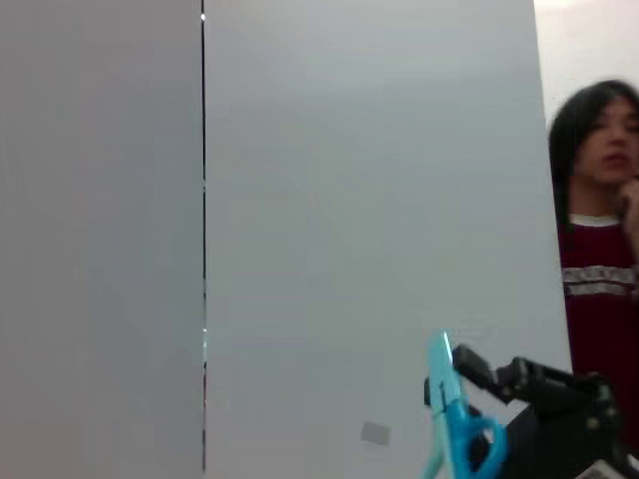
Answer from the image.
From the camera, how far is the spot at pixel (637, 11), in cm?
279.1

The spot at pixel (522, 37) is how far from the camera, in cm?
87.7

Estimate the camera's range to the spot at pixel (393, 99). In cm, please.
89.0

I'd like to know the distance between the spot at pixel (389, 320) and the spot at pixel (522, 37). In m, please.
0.372

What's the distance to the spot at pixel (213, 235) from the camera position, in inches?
34.9

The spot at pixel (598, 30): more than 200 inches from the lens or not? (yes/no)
No

